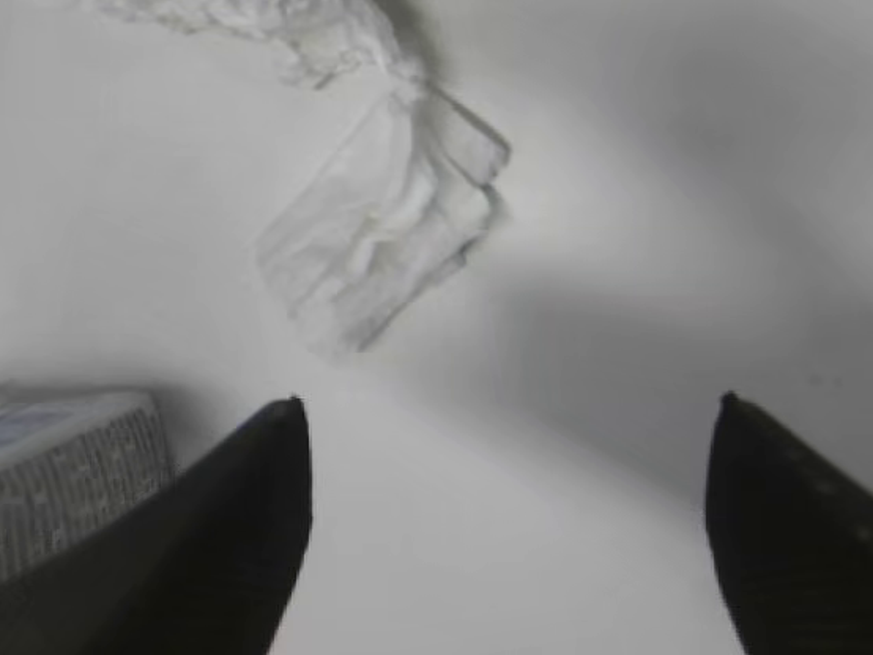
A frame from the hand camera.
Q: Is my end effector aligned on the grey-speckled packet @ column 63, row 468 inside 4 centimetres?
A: No.
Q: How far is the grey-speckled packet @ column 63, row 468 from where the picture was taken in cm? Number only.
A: 16.8
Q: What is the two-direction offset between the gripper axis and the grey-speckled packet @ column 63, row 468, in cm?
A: 9.4 to the left / 3.1 down
